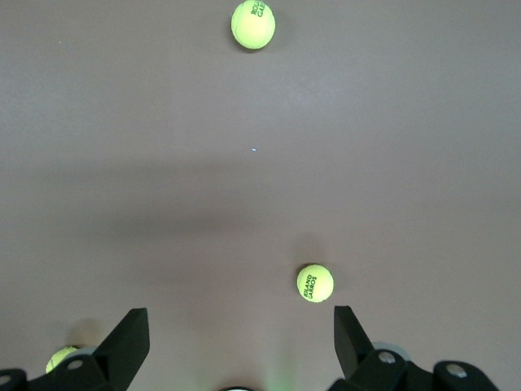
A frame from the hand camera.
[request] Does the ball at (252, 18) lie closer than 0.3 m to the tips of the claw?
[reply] no
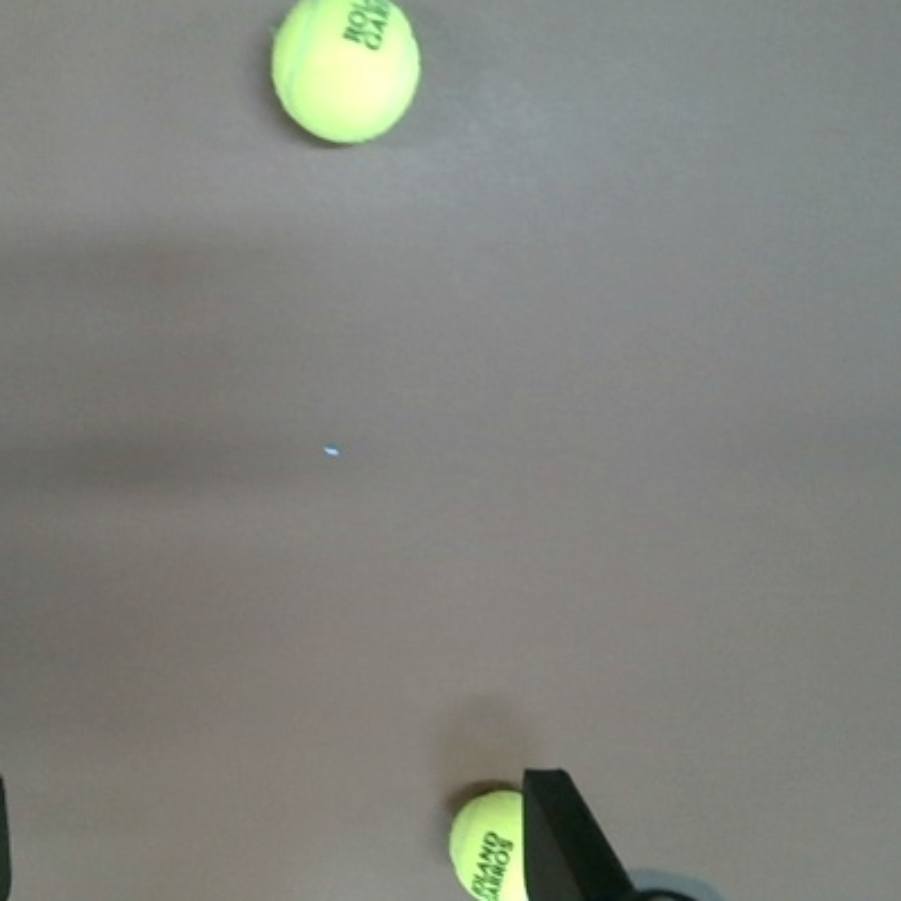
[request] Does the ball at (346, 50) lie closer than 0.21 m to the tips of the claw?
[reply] no
